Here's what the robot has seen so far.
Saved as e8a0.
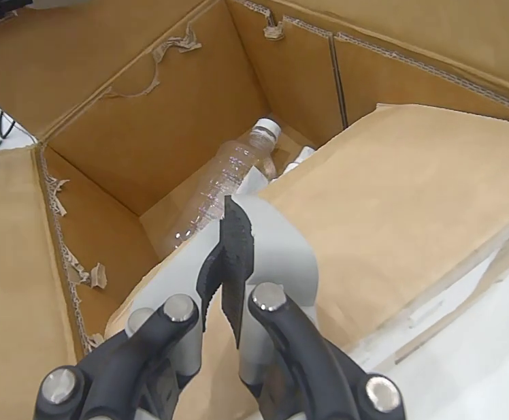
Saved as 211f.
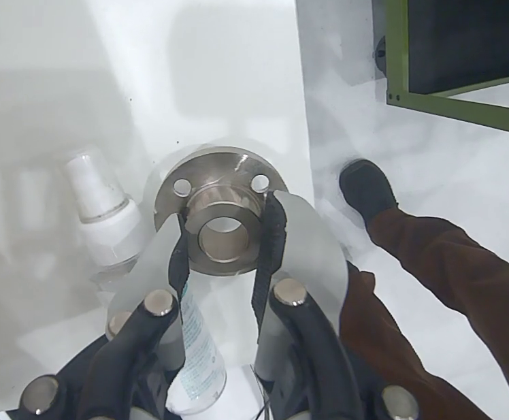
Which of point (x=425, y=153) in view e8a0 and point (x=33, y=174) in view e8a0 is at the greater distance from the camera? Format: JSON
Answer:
{"estimate": "point (x=33, y=174) in view e8a0"}
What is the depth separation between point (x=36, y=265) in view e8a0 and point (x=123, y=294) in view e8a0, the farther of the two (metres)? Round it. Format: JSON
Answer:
{"estimate_m": 0.05}
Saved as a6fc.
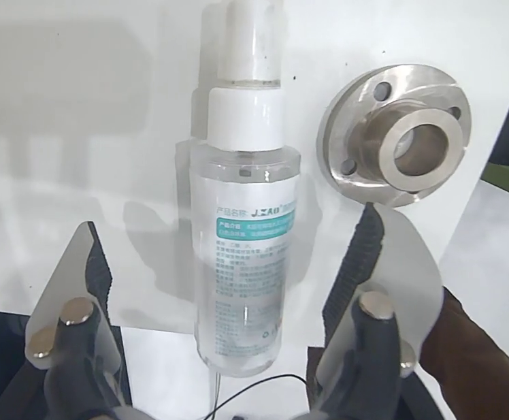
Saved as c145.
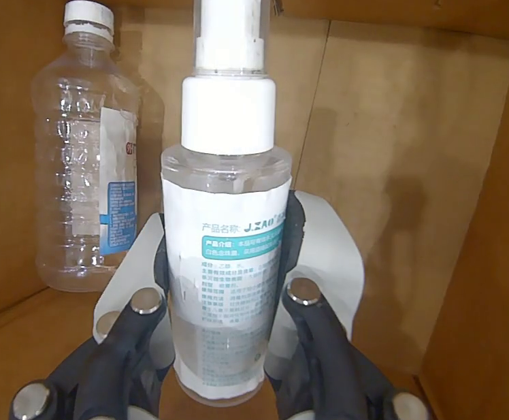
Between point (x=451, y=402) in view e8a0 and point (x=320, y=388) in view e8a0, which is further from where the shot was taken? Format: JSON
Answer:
{"estimate": "point (x=451, y=402) in view e8a0"}
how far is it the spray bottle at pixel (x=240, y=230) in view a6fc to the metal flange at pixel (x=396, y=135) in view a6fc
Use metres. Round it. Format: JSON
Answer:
{"estimate_m": 0.06}
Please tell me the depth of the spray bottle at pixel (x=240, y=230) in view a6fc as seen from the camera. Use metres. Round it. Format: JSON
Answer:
{"estimate_m": 0.11}
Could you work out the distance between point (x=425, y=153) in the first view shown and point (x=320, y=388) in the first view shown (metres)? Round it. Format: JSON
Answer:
{"estimate_m": 0.14}
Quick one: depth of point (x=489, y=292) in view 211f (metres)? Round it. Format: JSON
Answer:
{"estimate_m": 0.50}
